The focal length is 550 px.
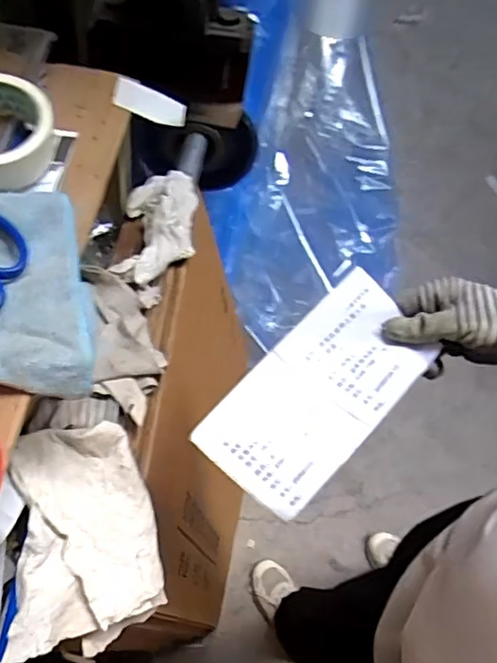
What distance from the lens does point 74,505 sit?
0.465 m

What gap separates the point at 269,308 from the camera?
5.094ft

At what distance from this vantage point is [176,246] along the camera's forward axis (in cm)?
61.6

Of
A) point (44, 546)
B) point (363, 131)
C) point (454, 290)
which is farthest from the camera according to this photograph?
point (363, 131)

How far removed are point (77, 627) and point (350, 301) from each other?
36.1 cm

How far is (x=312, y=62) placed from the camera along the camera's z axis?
2.020m

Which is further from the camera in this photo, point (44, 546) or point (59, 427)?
point (59, 427)

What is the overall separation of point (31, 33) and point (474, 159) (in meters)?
1.855

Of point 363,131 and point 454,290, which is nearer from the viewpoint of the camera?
point 454,290

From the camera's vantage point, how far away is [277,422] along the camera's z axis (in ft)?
1.491

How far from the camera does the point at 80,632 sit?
426mm

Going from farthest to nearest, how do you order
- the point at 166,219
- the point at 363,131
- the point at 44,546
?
the point at 363,131, the point at 166,219, the point at 44,546

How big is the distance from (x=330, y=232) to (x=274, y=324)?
13.52 inches

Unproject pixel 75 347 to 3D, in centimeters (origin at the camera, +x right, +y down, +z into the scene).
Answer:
(-12.5, 1.3, 37.5)

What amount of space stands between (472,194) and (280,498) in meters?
1.804

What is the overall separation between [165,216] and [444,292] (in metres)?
0.294

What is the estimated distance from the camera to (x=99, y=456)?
490 millimetres

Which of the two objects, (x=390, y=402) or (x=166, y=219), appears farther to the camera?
(x=166, y=219)

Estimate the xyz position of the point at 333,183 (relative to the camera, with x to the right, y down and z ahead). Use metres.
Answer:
(0.223, -0.430, 1.820)

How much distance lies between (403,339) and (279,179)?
1041 mm

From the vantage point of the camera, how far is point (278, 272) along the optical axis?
5.080 feet

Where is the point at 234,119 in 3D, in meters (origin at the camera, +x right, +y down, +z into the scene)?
(-0.028, -0.237, 0.674)

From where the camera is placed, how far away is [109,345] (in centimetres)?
53.3
